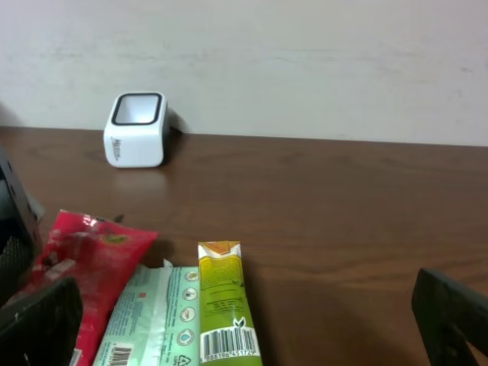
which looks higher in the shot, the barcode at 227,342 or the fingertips the fingertips
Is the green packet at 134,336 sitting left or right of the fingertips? left
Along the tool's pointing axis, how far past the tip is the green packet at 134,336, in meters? 0.102 m
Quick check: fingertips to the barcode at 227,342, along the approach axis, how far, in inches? 2.8 in
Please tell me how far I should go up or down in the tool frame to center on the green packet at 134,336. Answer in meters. 0.135 m down
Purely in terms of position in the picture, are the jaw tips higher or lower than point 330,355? higher
